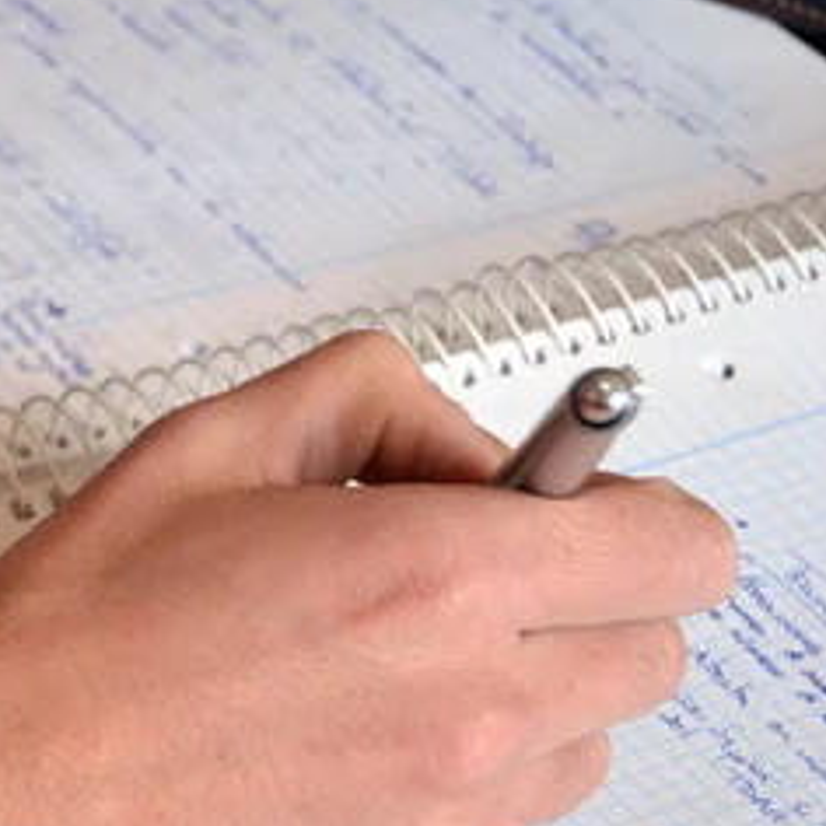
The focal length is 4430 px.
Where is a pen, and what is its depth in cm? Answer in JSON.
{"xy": [575, 435], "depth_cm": 73.2}
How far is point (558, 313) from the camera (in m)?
0.876
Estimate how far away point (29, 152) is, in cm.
94.4
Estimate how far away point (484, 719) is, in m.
0.735
